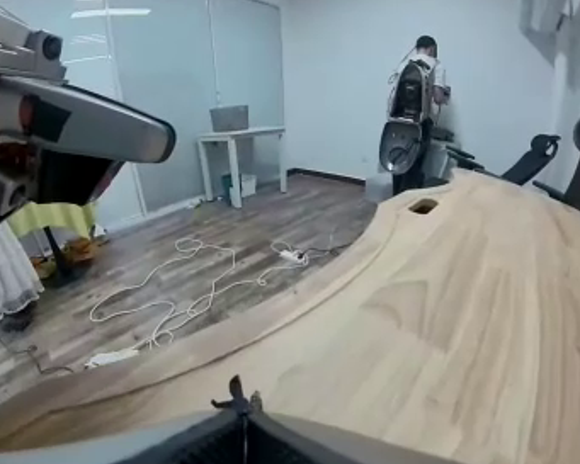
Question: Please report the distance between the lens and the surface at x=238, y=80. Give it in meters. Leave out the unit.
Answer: 3.03

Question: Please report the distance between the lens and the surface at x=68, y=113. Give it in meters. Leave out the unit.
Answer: 0.10

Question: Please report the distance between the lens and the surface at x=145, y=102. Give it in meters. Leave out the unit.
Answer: 2.23

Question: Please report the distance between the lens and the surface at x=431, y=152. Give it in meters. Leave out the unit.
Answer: 2.40

